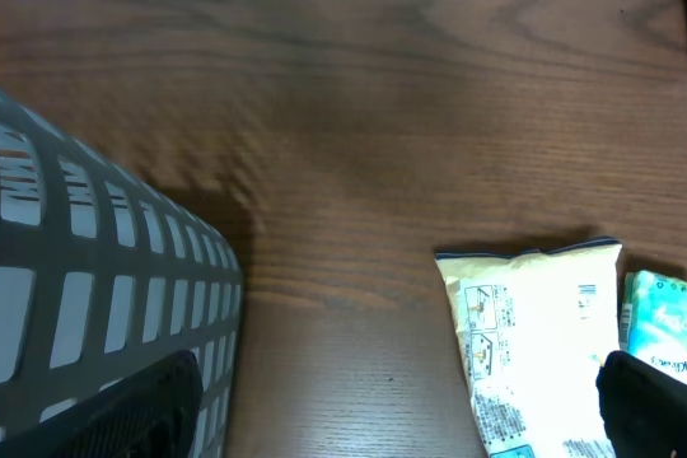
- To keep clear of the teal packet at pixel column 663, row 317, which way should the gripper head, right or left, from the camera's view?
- Left.
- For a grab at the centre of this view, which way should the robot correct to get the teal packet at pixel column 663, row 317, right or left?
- Right.
